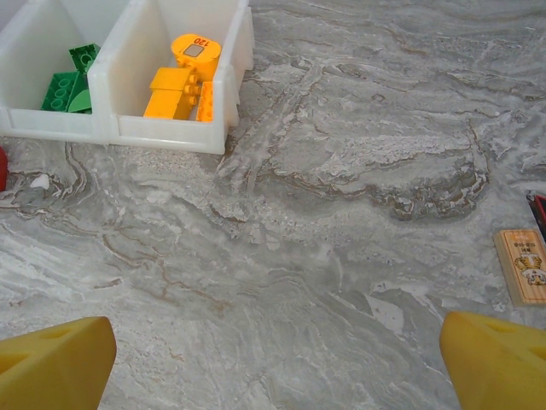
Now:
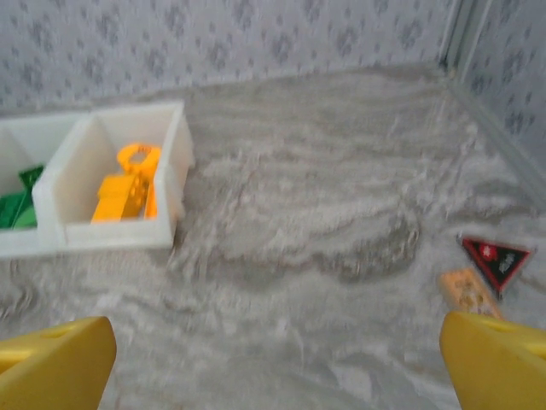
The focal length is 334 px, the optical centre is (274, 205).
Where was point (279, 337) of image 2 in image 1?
[320, 261]
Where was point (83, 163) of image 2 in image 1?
[137, 49]
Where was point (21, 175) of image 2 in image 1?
[72, 52]
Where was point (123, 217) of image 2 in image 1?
[175, 115]
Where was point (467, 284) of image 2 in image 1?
[528, 244]
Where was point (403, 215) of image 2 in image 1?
[472, 158]
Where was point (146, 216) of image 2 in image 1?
[198, 117]
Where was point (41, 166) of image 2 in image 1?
[92, 45]
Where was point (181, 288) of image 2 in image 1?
[228, 196]
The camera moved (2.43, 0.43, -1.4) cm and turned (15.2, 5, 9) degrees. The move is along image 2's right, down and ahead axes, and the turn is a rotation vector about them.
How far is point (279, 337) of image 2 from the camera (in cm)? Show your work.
Same point in image 1: (320, 261)
Lens distortion: small
Corrected for the turn = (320, 261) rotated by (-15.2, -5, -9) degrees = (309, 351)
Disparity in x = 309 - 279 = 30 px
Pixels from centre = 309 - 274 = 35 px
Depth = (focal length * move right - pixels from centre * move ahead) / disparity = (334 * 2.43 - 35 * (-1.4)) / 30 = (811.62 - (-49)) / 30 = 860.62 / 30 = 28.7 cm
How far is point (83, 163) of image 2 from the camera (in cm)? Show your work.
Same point in image 1: (137, 49)
Lens distortion: small
Corrected for the turn = (137, 49) rotated by (-15.2, -5, -9) degrees = (98, 167)
Disparity in x = 98 - 83 = 15 px
Pixels from centre = 98 - 274 = -176 px
Depth = (focal length * move right - pixels from centre * move ahead) / disparity = (334 * 2.43 - (-176) * (-1.4)) / 15 = (811.62 - 246.4) / 15 = 565.22 / 15 = 37.7 cm
